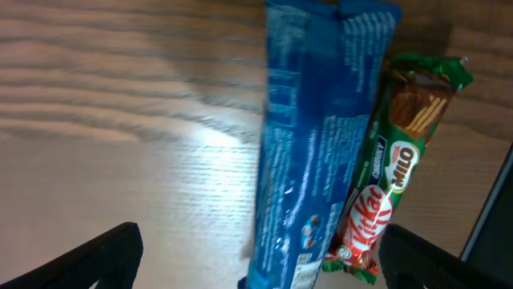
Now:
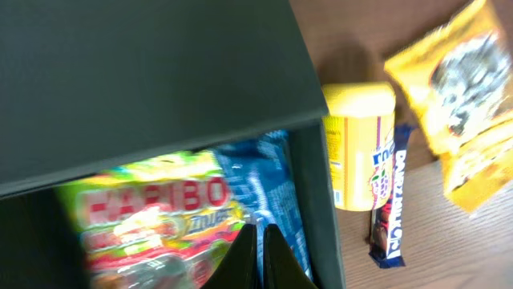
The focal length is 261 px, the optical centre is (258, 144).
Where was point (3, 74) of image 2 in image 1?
out of view
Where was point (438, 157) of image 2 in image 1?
out of view
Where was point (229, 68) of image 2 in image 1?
out of view
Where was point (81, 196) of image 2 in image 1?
out of view
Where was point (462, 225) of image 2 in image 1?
out of view
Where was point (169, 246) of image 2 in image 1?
out of view
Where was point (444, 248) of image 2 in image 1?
out of view
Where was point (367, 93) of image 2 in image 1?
out of view
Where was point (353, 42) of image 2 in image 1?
out of view
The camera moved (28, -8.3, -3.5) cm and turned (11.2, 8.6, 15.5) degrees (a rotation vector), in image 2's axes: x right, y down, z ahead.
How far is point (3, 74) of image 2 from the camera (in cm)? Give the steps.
Same point in image 1: out of view, so can't triangulate
Depth ≈ 13.0 cm
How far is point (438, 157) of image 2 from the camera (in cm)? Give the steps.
Same point in image 1: out of view, so can't triangulate
Depth ≈ 26.6 cm
